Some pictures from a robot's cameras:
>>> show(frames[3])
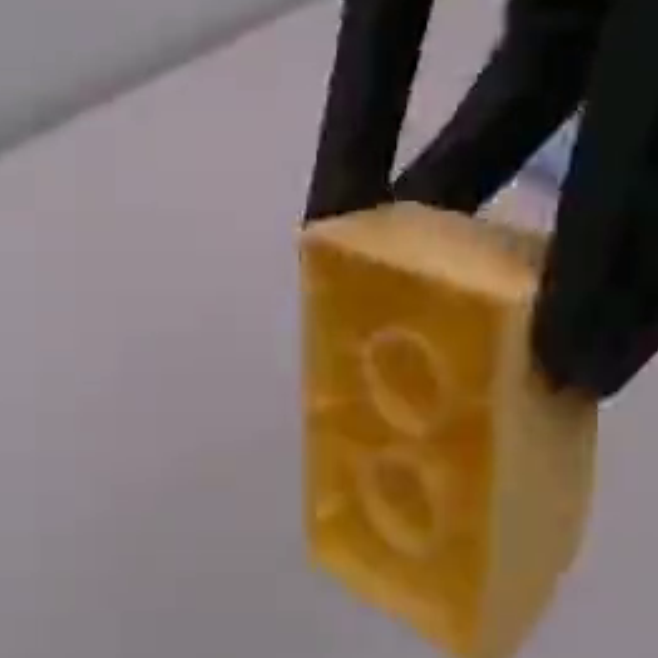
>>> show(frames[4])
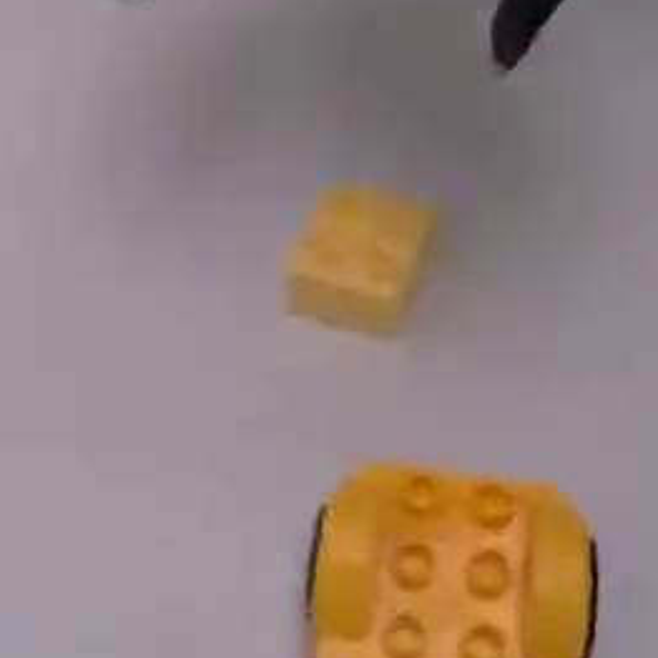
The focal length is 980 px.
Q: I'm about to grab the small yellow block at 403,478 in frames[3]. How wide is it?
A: I'd say 35 mm.
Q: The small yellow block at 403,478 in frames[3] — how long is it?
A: around 52 mm
